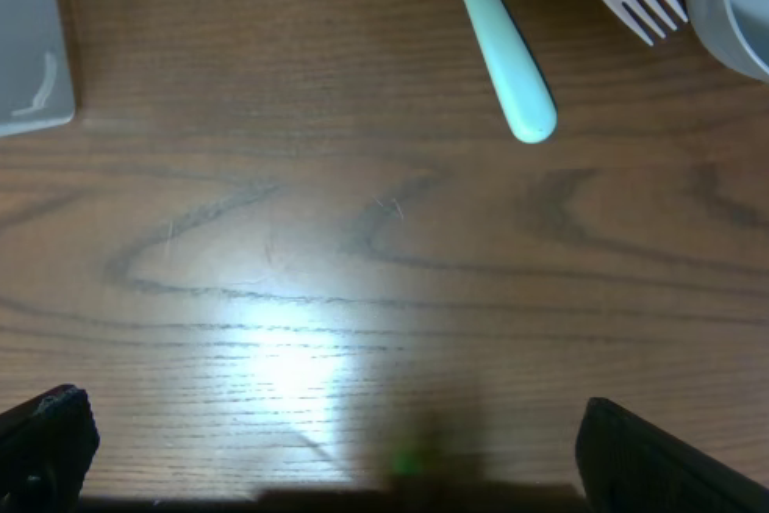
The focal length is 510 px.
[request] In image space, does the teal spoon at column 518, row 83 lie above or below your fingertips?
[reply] above
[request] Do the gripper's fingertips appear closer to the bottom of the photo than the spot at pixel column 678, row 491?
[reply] no
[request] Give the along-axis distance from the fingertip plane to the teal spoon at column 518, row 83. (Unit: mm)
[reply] around 176 mm
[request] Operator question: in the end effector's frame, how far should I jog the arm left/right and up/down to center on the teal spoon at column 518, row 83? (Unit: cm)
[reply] 8.8 cm to the right / 4.3 cm up
